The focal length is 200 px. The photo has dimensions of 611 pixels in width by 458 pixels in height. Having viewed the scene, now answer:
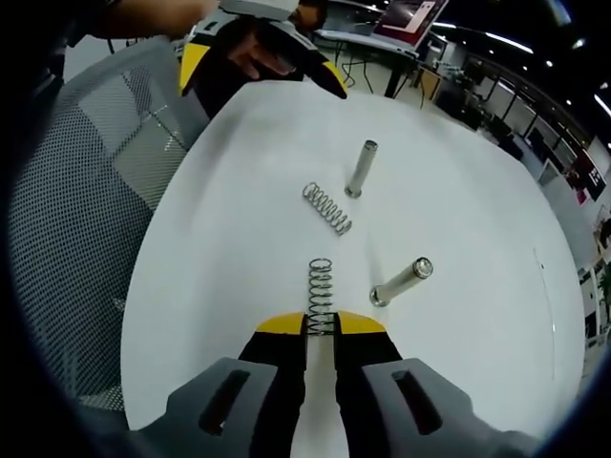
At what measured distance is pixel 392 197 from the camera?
0.200 metres

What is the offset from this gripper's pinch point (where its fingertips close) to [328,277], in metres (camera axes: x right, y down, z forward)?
(0.007, -0.026, 0.015)

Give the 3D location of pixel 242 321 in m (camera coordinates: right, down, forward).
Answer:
(-0.045, 0.061, 0.114)

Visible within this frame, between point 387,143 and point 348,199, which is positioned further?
point 387,143

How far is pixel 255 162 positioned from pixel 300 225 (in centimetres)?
9.3

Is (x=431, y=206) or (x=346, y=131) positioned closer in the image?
(x=431, y=206)

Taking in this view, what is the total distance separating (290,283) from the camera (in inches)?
5.28

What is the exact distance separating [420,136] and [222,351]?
42.2 centimetres

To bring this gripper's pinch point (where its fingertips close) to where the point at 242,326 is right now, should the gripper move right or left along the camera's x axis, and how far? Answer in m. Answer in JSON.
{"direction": "left", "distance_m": 0.049}

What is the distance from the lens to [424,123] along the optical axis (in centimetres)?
37.8

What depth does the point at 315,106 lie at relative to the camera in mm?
317

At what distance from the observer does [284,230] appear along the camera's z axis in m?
0.158

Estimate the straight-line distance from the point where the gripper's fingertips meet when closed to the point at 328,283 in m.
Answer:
0.026

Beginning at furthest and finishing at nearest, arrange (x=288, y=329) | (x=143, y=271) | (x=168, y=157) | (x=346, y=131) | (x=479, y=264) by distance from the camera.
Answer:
(x=346, y=131) → (x=168, y=157) → (x=479, y=264) → (x=143, y=271) → (x=288, y=329)

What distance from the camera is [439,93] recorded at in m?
3.284

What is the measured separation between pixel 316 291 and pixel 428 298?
93mm

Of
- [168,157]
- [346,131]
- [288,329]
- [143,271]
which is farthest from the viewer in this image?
[346,131]

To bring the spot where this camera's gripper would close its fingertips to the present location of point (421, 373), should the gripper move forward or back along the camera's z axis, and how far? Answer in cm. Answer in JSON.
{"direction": "back", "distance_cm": 8.0}

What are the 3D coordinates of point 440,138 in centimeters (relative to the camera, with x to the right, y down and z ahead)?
(27.4, -18.9, 34.4)

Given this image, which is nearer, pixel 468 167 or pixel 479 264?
pixel 479 264

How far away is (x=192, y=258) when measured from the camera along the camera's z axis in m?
0.132

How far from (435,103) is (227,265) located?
17.728ft

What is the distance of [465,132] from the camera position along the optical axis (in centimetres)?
45.1

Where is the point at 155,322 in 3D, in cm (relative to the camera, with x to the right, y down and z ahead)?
(-11.2, 6.8, 9.8)

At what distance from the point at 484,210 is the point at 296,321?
1.015 feet

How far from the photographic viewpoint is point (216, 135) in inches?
8.97

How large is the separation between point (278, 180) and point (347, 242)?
0.089m
